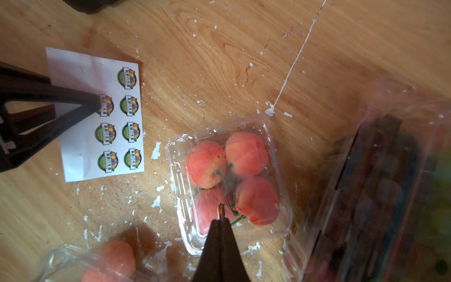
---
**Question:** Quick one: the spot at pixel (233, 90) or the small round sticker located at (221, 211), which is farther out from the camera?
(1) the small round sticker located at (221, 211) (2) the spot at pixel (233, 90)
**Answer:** (2)

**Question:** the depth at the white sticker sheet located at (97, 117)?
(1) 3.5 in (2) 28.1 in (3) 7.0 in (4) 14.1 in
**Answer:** (3)

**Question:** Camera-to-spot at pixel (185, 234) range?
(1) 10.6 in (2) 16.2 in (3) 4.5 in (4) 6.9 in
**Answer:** (4)

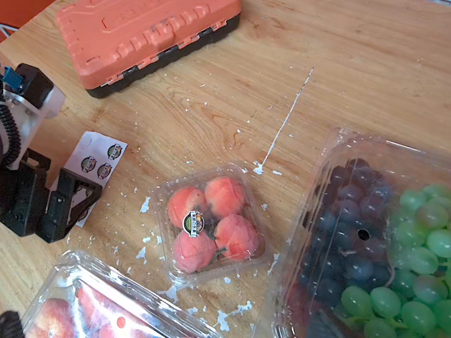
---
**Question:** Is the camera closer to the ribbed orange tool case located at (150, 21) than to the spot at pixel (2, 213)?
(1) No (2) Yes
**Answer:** (1)

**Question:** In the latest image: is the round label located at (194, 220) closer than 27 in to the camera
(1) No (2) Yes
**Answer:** (2)

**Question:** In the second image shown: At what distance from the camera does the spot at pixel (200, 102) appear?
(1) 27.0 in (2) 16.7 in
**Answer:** (2)

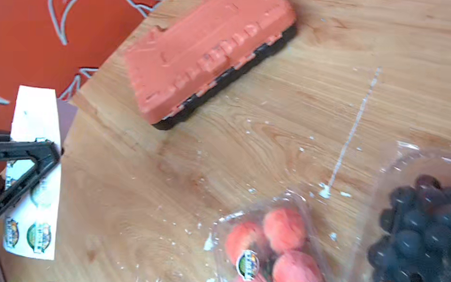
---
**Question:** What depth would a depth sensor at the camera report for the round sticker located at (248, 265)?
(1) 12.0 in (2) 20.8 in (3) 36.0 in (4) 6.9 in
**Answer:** (1)

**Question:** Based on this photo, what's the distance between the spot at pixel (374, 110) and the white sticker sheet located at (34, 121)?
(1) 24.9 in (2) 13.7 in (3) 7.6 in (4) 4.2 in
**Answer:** (2)

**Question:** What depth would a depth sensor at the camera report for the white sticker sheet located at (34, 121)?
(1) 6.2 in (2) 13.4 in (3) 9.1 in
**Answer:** (3)

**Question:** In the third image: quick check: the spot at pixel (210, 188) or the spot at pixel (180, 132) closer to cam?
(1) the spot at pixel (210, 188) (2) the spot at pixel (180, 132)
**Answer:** (1)

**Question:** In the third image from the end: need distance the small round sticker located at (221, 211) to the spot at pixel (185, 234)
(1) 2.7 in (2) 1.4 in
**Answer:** (1)

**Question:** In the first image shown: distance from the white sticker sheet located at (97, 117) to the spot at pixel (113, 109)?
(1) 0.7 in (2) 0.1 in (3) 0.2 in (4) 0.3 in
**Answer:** (1)

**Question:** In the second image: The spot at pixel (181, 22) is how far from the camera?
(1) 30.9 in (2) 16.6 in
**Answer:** (2)

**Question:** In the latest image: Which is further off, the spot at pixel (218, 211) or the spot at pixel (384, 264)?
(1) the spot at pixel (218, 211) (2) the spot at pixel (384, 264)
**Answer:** (1)

